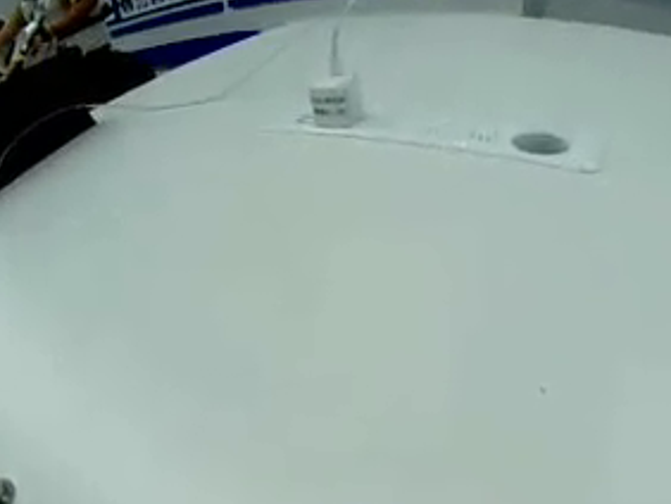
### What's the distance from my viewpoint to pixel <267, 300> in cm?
24.2 cm

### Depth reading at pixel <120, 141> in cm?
53.6 cm

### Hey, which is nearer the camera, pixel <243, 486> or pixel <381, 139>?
pixel <243, 486>

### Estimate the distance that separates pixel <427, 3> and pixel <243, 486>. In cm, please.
227.5 cm

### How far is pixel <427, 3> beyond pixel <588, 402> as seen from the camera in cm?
187.8 cm

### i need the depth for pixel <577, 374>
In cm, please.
17.0 cm

